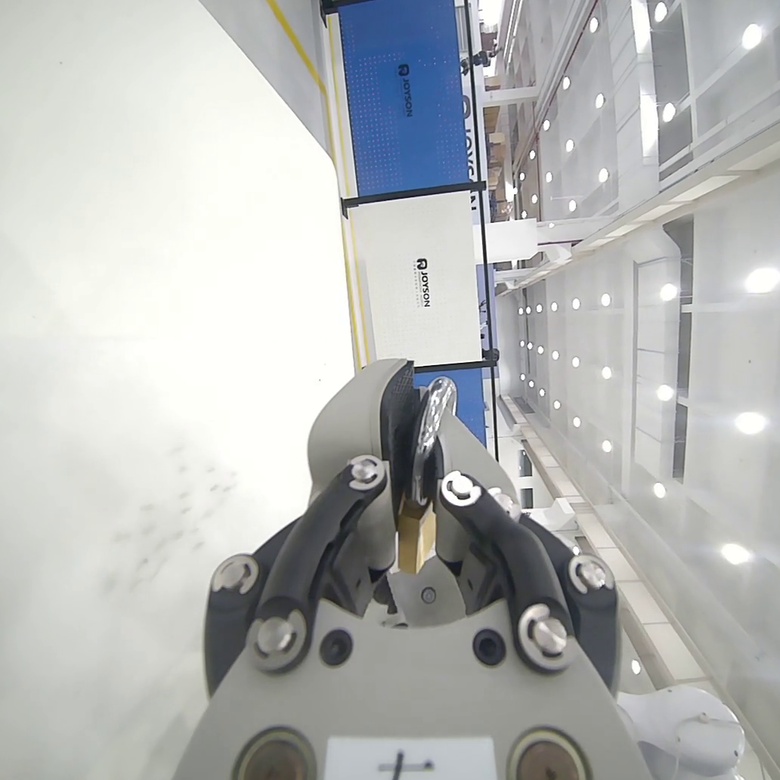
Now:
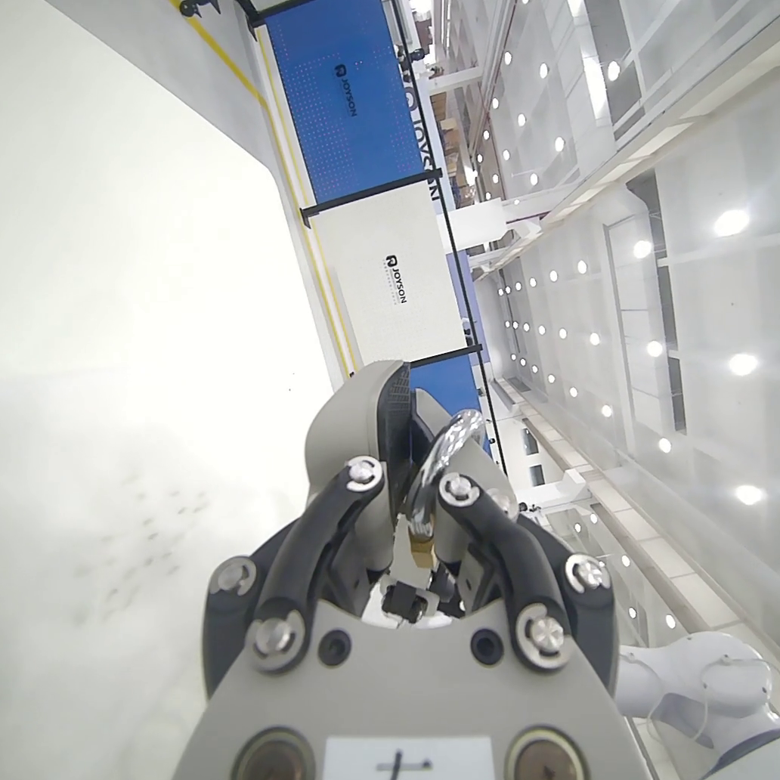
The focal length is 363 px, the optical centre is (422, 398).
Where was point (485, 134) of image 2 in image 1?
[531, 154]
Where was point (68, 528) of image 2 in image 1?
[91, 505]
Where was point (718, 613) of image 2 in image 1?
[685, 667]
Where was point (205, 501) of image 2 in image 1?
[221, 488]
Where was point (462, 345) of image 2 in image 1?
[477, 357]
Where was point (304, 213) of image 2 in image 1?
[344, 203]
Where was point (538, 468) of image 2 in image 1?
[529, 492]
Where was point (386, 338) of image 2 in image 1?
[402, 339]
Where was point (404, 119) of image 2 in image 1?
[457, 126]
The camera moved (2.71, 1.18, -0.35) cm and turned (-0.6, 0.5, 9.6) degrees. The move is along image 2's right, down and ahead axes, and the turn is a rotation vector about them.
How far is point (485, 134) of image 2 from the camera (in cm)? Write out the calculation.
Same point in image 1: (531, 154)
Lens distortion: too large to triangulate
Estimated depth ≈ 865.7 cm
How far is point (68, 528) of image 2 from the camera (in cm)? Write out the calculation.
Same point in image 1: (91, 505)
Lens distortion: too large to triangulate
Estimated depth ≈ 17.8 cm
